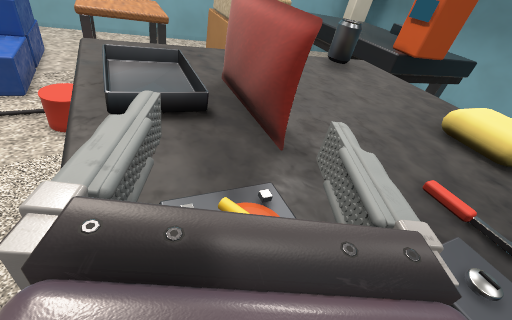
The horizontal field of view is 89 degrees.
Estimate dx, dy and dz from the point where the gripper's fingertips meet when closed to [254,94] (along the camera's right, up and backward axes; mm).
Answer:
(3, 86, -263)

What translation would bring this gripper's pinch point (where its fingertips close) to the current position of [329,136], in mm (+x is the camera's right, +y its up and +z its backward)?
(48, -5, 2)

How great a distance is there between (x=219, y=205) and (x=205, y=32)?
13.950 ft

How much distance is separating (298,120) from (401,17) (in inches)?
200.20

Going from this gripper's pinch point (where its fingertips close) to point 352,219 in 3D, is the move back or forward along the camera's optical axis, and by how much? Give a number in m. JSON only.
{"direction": "back", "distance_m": 0.037}

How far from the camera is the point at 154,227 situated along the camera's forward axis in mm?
60

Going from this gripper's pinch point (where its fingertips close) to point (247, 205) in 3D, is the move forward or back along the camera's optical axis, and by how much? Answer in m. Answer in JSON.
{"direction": "forward", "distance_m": 0.087}

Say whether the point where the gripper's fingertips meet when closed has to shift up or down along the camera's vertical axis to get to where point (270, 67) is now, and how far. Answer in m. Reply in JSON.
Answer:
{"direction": "up", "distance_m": 0.110}

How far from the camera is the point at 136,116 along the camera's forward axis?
114 mm

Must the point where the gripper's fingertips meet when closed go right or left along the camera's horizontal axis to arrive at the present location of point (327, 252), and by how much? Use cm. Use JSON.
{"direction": "right", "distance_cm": 2.3}

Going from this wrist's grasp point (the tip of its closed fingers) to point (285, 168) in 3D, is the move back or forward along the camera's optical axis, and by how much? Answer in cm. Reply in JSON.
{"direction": "forward", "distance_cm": 20.6}

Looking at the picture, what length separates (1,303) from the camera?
0.881 m

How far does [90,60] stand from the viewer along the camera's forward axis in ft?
1.705

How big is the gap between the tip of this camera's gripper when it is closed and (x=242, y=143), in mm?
236

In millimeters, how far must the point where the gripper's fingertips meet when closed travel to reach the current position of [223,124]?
275

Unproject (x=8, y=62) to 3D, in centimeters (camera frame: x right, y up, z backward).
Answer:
(-163.9, 64.6, -173.0)

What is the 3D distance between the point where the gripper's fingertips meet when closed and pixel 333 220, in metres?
0.193

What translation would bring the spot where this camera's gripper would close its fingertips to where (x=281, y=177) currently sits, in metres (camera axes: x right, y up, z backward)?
(0.039, -0.041, -0.189)

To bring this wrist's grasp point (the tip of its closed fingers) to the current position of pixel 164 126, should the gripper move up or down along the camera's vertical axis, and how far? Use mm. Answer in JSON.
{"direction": "up", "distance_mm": 31}

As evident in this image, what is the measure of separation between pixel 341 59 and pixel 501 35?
386.2cm
